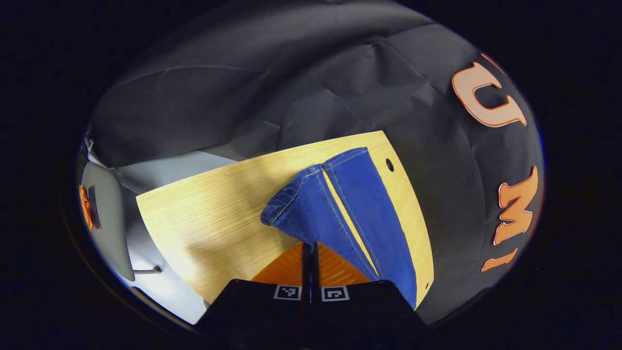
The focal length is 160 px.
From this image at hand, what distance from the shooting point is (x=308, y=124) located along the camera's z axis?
2.363 feet

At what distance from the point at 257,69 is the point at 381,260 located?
76.4cm

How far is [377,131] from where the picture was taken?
0.603m

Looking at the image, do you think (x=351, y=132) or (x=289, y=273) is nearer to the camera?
(x=289, y=273)

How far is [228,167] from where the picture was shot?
0.635ft

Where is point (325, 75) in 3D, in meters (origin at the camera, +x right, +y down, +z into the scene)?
(0.061, -0.496, 0.517)

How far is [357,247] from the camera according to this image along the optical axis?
10.75 inches

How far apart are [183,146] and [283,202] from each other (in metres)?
0.815

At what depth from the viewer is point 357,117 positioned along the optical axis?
648 mm

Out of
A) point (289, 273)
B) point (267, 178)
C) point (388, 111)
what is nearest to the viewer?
point (289, 273)

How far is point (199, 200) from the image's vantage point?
15.4 centimetres

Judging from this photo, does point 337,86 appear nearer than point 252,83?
No

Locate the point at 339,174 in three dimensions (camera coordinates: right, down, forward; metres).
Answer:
(0.060, -0.011, 0.319)

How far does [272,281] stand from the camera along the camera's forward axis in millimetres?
73

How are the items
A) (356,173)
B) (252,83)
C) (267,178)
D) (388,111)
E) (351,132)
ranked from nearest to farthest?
1. (267,178)
2. (356,173)
3. (252,83)
4. (388,111)
5. (351,132)

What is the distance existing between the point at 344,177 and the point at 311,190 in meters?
0.101

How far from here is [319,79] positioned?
54.2cm

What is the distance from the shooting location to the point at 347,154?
36.2 centimetres

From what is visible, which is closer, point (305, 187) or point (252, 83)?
point (305, 187)

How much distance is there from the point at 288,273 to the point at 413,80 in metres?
0.724

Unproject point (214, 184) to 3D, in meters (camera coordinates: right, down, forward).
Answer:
(-0.125, 0.009, 0.173)

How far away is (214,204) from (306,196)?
0.141 meters

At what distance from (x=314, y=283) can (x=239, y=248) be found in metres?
0.131
